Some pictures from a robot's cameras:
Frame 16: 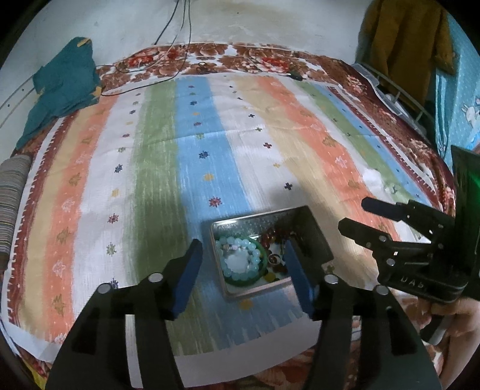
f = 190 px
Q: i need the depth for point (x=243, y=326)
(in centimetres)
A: Roughly 19cm from the viewpoint.
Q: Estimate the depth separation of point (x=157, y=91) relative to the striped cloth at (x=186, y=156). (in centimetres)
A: 14cm, approximately.
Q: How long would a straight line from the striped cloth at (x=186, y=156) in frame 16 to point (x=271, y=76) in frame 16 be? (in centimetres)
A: Close to 59cm.
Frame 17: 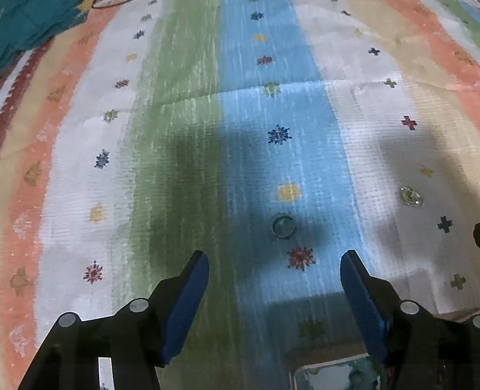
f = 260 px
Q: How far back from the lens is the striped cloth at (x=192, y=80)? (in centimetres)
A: 28cm or so.
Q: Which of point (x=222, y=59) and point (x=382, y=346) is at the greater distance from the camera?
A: Point (x=222, y=59) is the more distant one.
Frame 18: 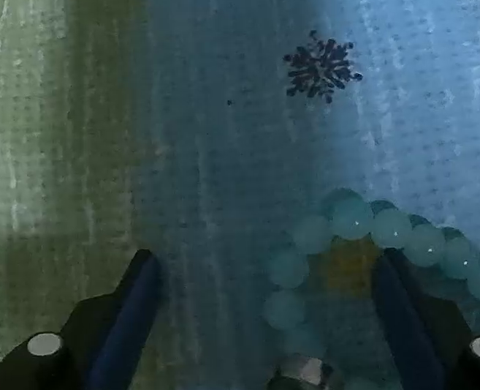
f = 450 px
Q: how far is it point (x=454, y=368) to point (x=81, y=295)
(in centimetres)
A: Roughly 10cm in a straight line.
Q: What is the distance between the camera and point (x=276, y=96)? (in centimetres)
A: I'd estimate 13cm.
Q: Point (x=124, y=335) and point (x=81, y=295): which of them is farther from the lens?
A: Point (x=81, y=295) lies farther out.
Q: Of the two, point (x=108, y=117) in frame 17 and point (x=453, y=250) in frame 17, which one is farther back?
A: Probably point (x=108, y=117) in frame 17.
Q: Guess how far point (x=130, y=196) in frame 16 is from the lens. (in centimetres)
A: 29cm from the camera.
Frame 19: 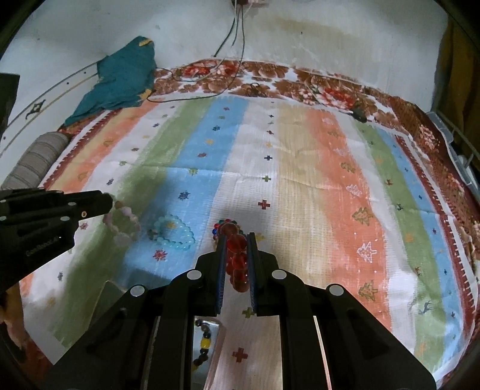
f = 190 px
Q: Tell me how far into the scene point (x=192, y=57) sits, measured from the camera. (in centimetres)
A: Point (x=192, y=57) sits about 76cm away.
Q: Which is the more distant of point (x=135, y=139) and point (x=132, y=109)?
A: Point (x=132, y=109) is farther.
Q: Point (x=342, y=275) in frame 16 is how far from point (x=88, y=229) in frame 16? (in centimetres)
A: About 44cm apart.
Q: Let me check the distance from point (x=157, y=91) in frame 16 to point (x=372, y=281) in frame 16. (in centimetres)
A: Roughly 77cm in a straight line.
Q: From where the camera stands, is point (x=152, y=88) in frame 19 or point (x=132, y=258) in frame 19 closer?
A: Point (x=132, y=258) in frame 19 is nearer the lens.
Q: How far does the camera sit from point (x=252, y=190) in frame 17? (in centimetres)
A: About 22cm from the camera.
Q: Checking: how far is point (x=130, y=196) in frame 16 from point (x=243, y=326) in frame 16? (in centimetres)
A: My estimate is 28cm.
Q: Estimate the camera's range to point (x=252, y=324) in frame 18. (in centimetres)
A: Roughly 12cm from the viewpoint.
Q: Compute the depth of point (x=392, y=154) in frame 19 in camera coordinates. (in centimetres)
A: It's roughly 44cm from the lens.
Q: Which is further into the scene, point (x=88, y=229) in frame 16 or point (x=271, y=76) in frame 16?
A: Point (x=271, y=76) in frame 16 is further.
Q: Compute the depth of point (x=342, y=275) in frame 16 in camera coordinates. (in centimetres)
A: 24cm, roughly.
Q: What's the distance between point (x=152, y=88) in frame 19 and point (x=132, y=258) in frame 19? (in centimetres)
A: I get 79cm.
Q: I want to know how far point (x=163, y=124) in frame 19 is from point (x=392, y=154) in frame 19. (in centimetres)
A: About 73cm.
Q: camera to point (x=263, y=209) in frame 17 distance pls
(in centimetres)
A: About 22cm.
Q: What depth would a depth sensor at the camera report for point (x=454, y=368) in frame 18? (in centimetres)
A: I'd estimate 7cm.
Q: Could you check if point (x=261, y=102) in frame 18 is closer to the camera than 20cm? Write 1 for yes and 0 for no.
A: 1
